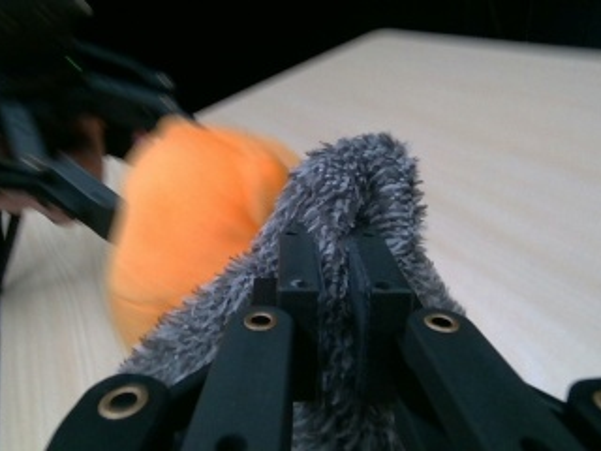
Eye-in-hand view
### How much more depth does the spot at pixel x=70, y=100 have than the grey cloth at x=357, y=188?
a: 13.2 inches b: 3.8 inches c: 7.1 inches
b

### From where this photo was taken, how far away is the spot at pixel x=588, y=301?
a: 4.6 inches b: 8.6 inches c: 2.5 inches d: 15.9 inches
b

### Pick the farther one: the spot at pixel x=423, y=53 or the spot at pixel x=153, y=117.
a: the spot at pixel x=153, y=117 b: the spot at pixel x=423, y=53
b

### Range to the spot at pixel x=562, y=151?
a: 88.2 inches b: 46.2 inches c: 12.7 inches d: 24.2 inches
c

